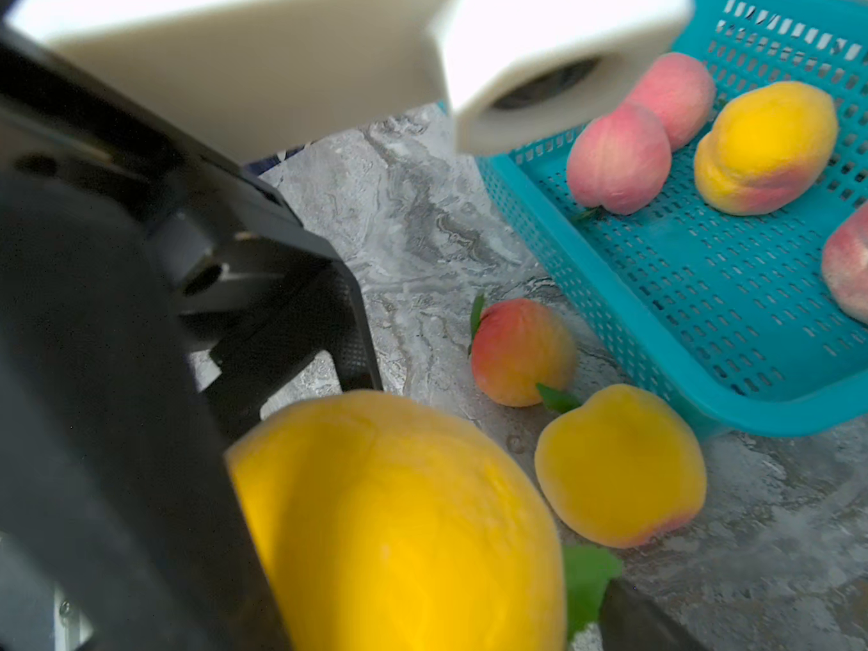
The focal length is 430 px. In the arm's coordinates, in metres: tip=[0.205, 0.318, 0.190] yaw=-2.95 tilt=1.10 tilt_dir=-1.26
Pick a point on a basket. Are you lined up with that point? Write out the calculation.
Basket: pixel (696, 287)
Spot straight below the gripper: (395, 606)
Offset right in the image ≈ 0.191 m
Offset up in the image ≈ 0.218 m
Image right, in the arm's axes = (cos(yaw), sin(yaw)) = (cos(-2.95), sin(-2.95)) = (-0.982, -0.190)
Image up, in the arm's axes = (-sin(yaw), cos(yaw)) = (0.190, -0.982)
Move = offset right × image right + offset up × image up = 0.191 × (-0.982, -0.190) + 0.218 × (0.190, -0.982) = (-0.146, -0.250) m
Goal = tip + move = (0.205, 0.318) + (-0.146, -0.250) = (0.059, 0.068) m
Length of the move = √((-0.146)² + (-0.250)²) = 0.290 m
Lined up (within 0.02 m)? 0.290 ≥ 0.02, so no
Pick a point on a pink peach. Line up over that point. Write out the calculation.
Pink peach: pixel (525, 351)
Spot straight below the gripper: (395, 606)
Offset right in the image ≈ 0.054 m
Offset up in the image ≈ 0.145 m
Image right, in the arm's axes = (cos(yaw), sin(yaw)) = (cos(-2.95), sin(-2.95)) = (-0.982, -0.190)
Image up, in the arm's axes = (-sin(yaw), cos(yaw)) = (0.190, -0.982)
Move = offset right × image right + offset up × image up = 0.054 × (-0.982, -0.190) + 0.145 × (0.190, -0.982) = (-0.025, -0.153) m
Goal = tip + move = (0.205, 0.318) + (-0.025, -0.153) = (0.180, 0.165) m
Length of the move = √((-0.025)² + (-0.153)²) = 0.155 m
Lined up before moving (within 0.02 m)? 0.155 ≥ 0.02, so no
